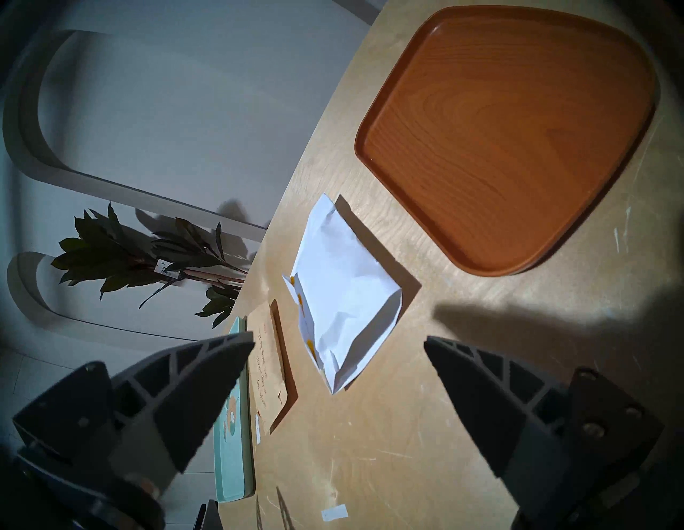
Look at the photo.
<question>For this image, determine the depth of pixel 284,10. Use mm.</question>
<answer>930 mm from the camera.</answer>
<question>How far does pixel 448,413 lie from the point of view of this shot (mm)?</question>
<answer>The depth is 140 mm.</answer>
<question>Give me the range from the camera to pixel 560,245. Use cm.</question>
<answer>The depth is 11.1 cm.</answer>
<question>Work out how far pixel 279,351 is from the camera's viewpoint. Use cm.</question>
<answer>Somewhere near 34.4 cm.</answer>
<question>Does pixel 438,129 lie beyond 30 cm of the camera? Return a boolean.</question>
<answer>False</answer>
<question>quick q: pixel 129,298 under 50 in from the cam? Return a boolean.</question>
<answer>False</answer>
